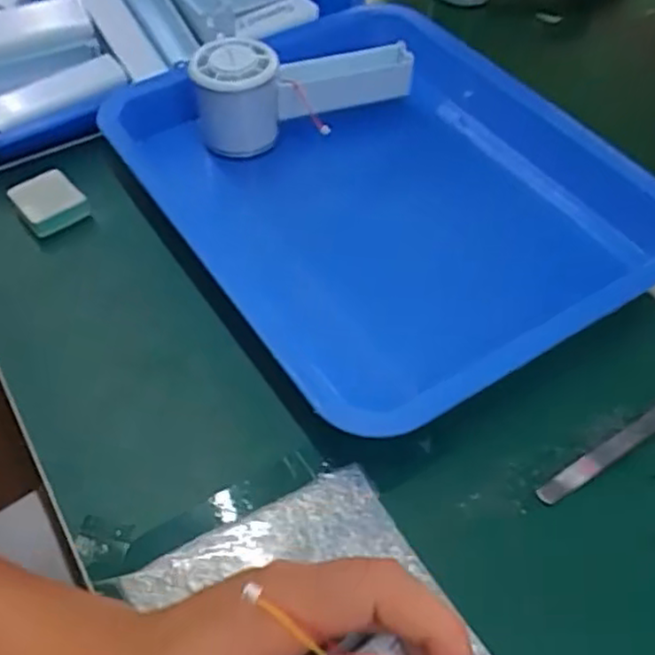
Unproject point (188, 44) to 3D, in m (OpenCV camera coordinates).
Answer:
(-0.104, -0.211, 0.531)

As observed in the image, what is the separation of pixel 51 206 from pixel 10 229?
0.037m

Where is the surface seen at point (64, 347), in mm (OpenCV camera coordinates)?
(-155, 12, 405)

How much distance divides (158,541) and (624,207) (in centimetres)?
36.1

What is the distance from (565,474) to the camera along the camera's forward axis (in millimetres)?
336

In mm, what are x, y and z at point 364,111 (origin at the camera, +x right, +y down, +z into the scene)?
(26, -151, 497)

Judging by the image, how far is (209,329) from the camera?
393mm

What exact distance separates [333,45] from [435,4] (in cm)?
22.8

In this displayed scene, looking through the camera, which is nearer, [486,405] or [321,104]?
[486,405]

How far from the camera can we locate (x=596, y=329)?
0.358 m

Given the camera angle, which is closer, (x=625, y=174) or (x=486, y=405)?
(x=486, y=405)

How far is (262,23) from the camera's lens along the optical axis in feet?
1.838

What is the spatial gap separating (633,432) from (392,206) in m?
0.251

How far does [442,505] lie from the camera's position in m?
0.327

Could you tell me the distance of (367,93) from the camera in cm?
49.0

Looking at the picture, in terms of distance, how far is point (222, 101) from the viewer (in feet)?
1.499

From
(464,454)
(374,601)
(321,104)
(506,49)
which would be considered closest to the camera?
(374,601)

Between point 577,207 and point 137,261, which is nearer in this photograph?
point 137,261

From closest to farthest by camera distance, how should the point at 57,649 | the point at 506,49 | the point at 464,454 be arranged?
the point at 57,649
the point at 464,454
the point at 506,49

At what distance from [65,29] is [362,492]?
424 mm

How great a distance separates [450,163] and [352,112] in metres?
0.080

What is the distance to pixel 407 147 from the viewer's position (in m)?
0.514

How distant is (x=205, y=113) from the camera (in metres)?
0.473
